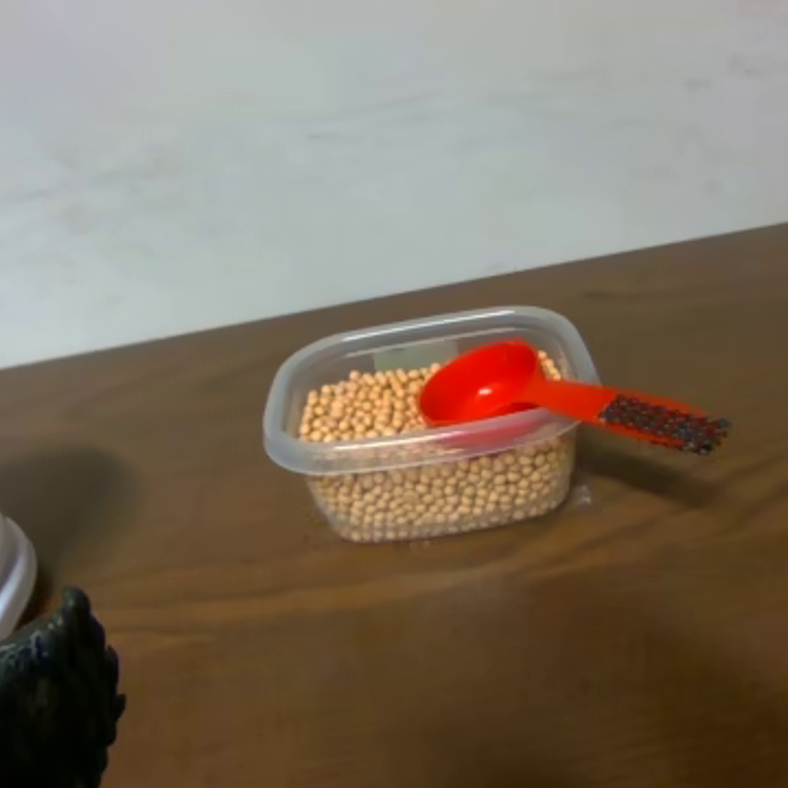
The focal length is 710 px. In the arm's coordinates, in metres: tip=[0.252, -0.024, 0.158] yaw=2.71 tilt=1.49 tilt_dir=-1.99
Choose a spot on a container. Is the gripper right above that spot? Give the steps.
Container: at (441, 438)
Spot straight below the gripper: below the picture
Offset right in the picture ≈ -0.011 m
Offset up in the picture ≈ 0.188 m
Picture right, in the arm's axes = (cos(yaw), sin(yaw)) = (cos(2.71), sin(2.71)) = (-0.908, 0.418)
Picture up, in the arm's axes = (-sin(yaw), cos(yaw)) = (-0.418, -0.908)
Move = offset right · picture right + offset up · picture up = -0.011 · (-0.908, 0.418) + 0.188 · (-0.418, -0.908) = (-0.069, -0.175) m
Goal = tip + move = (0.252, -0.024) + (-0.069, -0.175) = (0.183, -0.199) m
Distance to move = √((-0.069)² + (-0.175)²) = 0.188 m
Lined up (within 0.02 m)? 0.188 ≥ 0.02, so no
